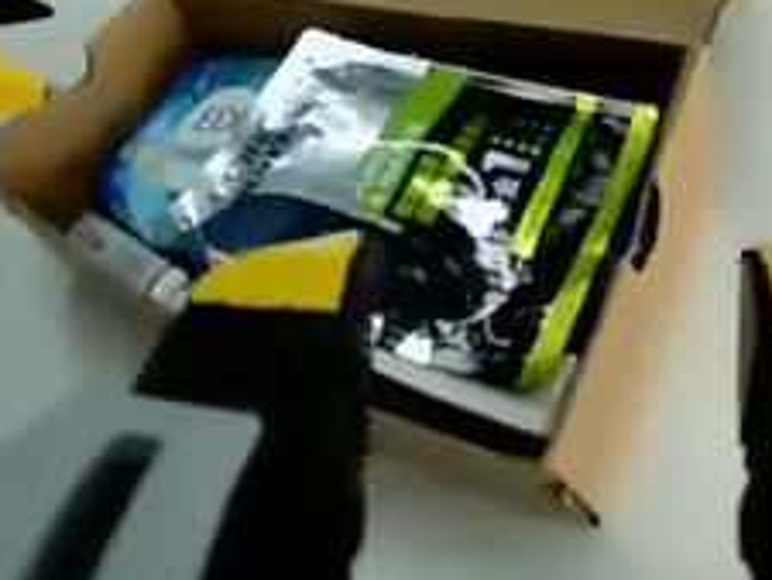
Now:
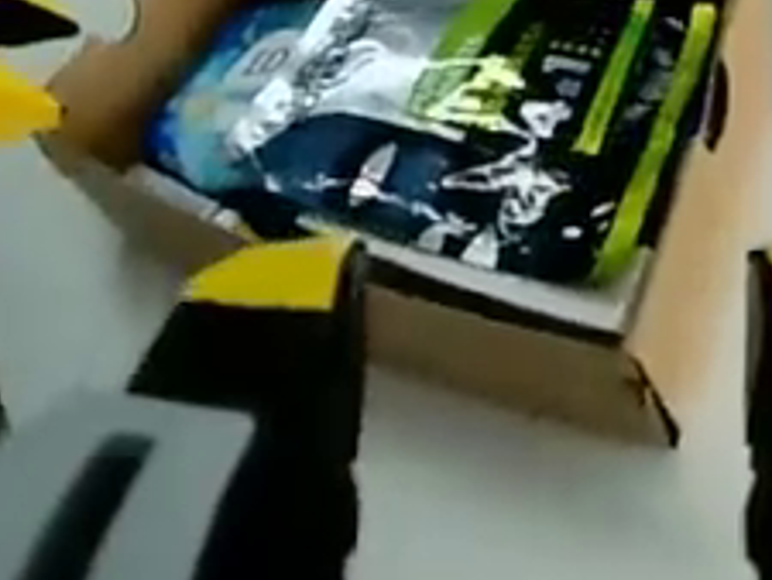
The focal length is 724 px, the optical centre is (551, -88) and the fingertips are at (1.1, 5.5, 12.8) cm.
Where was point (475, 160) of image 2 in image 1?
[412, 255]
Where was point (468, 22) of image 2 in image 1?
[412, 108]
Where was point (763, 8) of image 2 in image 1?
[707, 107]
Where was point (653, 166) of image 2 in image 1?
[585, 273]
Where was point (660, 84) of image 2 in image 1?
[597, 188]
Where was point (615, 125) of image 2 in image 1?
[551, 228]
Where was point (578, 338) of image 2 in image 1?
[503, 443]
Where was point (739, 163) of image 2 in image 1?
[672, 267]
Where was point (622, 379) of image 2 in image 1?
[543, 483]
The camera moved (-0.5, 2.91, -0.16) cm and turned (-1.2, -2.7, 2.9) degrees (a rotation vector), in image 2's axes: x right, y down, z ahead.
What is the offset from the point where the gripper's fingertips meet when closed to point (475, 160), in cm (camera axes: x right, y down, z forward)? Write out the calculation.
Same point in image 1: (412, 255)
Lens distortion: too large to triangulate
Depth: about 21.4 cm
Right of the camera: about -2.4 cm
Down from the camera: about 7.7 cm
Offset = (right, down, depth) - fingertips = (-2.4, 7.7, 21.4) - (1.1, 5.5, 12.8) = (-3.5, 2.2, 8.6) cm
Between the fingers? no
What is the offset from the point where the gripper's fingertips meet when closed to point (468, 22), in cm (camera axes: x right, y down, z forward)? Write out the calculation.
Same point in image 1: (412, 108)
Lens distortion: too large to triangulate
Depth: about 26.6 cm
Right of the camera = (x - centre x) * depth / focal length = (468 - 551) * 26.6 / 724 = -3.0 cm
Down from the camera = (y - centre y) * depth / focal length = (22 - (-88)) * 26.6 / 724 = 4.0 cm
Offset = (right, down, depth) - fingertips = (-3.0, 4.0, 26.6) - (1.1, 5.5, 12.8) = (-4.1, -1.5, 13.8) cm
Between the fingers? no
